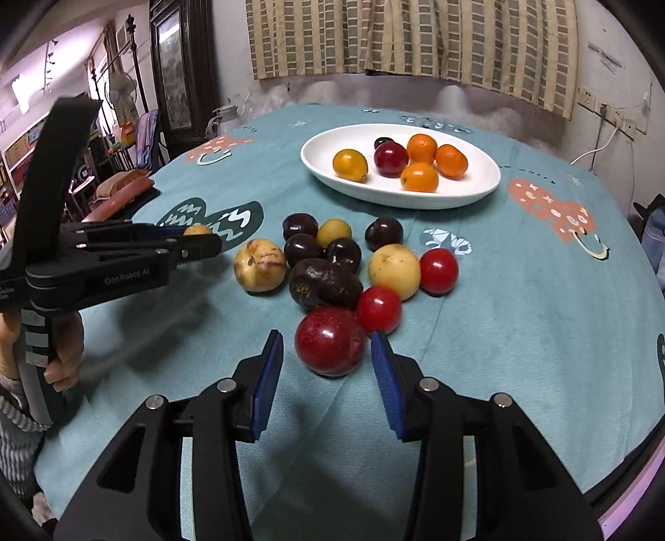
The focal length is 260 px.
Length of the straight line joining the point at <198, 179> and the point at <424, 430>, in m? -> 0.404 meters
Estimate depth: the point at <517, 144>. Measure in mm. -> 404 millimeters
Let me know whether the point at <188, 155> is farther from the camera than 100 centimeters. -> no
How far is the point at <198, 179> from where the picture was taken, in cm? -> 33.7 centimeters
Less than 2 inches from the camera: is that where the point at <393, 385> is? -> no
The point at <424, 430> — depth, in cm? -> 6.2 centimeters
